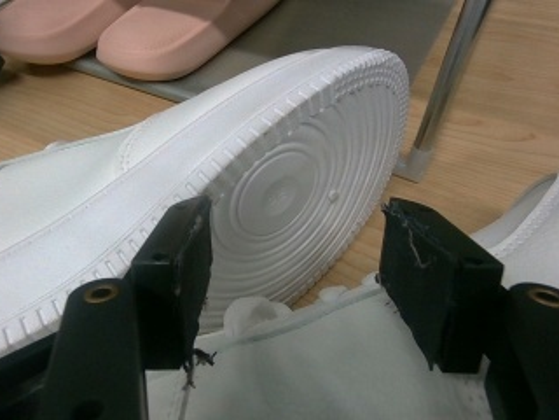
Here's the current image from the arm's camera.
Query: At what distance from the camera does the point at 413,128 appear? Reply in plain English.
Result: 260 millimeters, roughly.
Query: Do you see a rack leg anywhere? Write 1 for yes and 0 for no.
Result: 1
